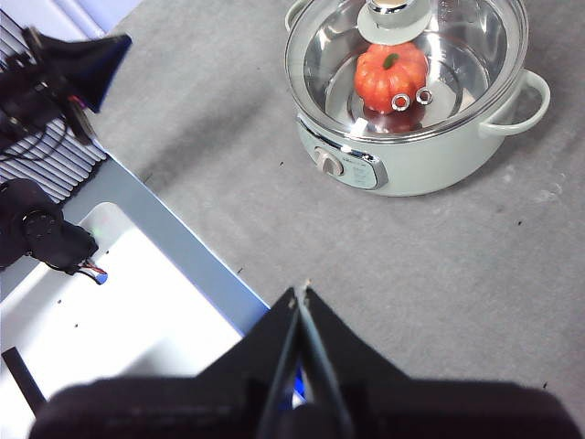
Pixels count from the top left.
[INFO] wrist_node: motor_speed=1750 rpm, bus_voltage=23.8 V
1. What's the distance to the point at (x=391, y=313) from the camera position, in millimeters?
452 millimeters
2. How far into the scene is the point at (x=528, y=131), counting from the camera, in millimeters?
490 millimeters
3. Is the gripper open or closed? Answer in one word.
Closed
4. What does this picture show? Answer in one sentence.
A dark gripper points towards a grey surface where a pale electric pot with a glass lid holds a small orange pumpkin, with parts of another machine at the left.
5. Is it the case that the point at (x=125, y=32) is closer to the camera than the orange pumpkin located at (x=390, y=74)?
Nope
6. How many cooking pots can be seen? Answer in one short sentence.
There is one cooking pot.
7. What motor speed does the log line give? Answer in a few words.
1750 rpm
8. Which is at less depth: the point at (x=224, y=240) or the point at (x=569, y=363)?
The point at (x=569, y=363)
